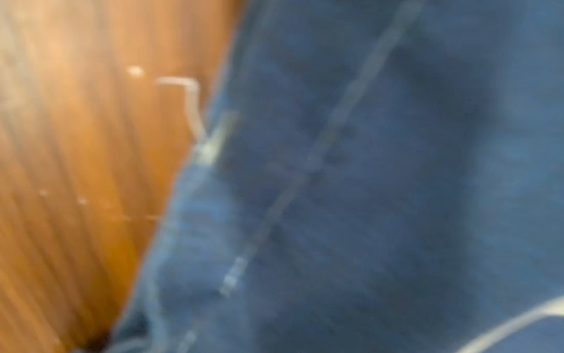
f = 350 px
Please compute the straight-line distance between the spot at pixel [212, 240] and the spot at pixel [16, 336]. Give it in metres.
0.052 metres.
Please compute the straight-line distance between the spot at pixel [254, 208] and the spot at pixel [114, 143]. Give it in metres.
0.030 metres.
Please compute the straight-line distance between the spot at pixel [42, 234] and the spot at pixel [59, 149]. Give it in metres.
0.018 metres.
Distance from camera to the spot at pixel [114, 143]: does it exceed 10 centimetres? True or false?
False.
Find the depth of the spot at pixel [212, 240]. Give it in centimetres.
7.6 centimetres.
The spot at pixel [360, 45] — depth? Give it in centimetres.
6.6 centimetres.
